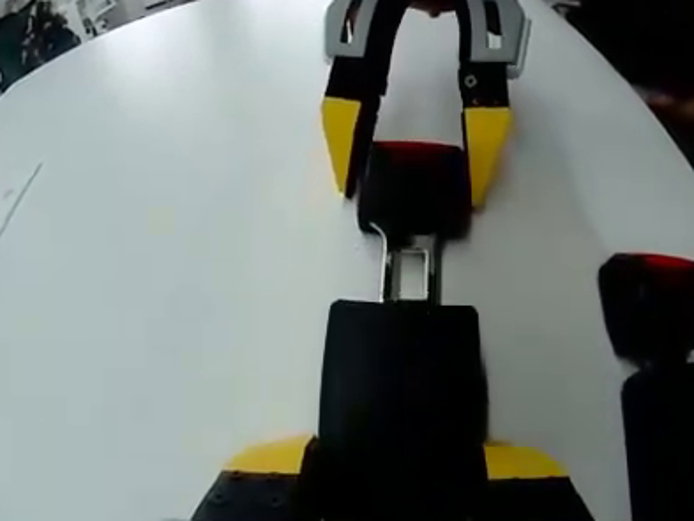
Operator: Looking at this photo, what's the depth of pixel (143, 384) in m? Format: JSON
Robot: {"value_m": 0.147}
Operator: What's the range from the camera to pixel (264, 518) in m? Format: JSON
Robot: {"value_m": 0.066}
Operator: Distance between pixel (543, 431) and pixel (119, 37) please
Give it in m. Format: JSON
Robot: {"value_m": 0.741}
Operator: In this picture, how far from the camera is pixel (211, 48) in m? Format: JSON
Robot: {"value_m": 0.343}
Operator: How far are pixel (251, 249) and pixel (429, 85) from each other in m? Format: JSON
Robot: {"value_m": 0.178}
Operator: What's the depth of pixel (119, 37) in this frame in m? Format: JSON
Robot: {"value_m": 0.471}
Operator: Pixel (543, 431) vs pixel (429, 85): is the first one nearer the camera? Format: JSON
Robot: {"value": true}
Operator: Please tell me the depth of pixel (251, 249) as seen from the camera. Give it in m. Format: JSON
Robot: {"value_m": 0.181}
